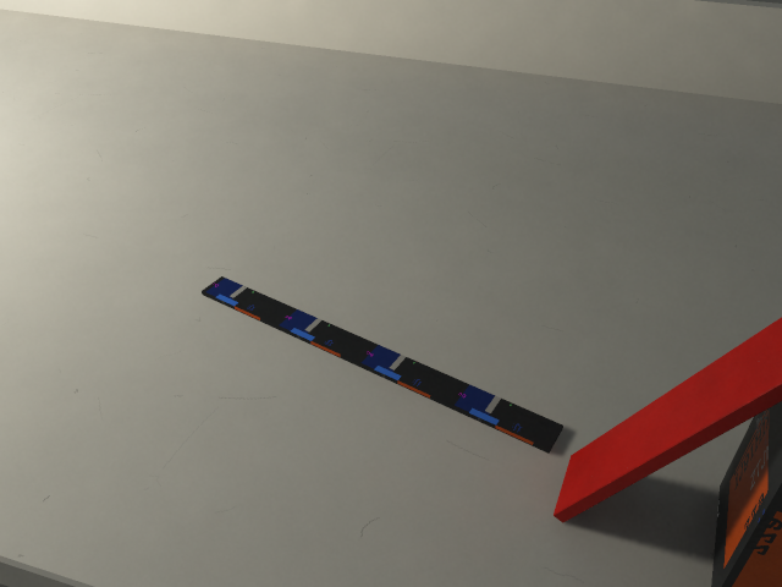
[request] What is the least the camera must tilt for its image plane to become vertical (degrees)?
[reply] 38 deg
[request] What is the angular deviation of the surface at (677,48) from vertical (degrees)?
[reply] 0 deg
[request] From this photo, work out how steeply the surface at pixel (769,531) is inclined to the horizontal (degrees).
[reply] 90 deg
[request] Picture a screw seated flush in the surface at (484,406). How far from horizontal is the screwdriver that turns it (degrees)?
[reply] 90 deg
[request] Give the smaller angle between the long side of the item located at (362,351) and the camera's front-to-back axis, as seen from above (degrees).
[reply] 59 deg
